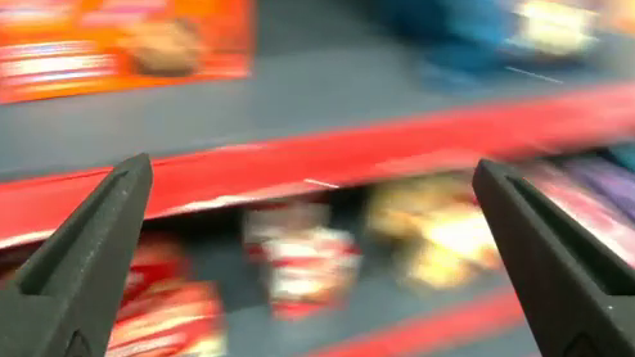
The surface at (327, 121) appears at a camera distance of 13.2 inches.
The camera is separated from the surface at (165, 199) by 11.7 inches.
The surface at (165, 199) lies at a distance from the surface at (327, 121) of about 5.4 inches.
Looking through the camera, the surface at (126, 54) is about 13.3 inches away.
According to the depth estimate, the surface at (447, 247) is 26.2 inches from the camera.
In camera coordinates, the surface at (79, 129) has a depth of 11.7 inches.
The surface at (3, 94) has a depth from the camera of 12.3 inches.
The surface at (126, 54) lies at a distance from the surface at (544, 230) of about 13.4 inches.
